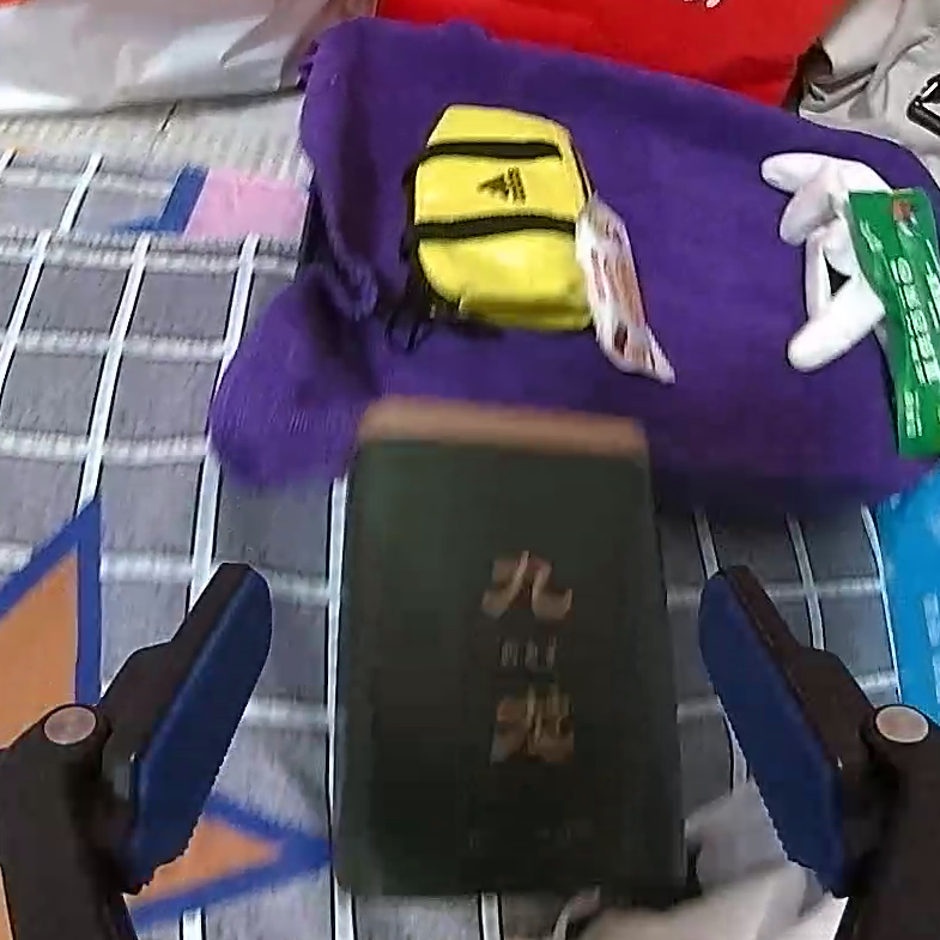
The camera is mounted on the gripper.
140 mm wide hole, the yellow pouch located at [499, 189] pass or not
Yes.

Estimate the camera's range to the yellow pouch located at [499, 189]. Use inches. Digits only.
10.7

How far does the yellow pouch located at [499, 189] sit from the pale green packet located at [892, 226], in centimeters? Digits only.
18.6

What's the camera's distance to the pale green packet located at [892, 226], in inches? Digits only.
11.8

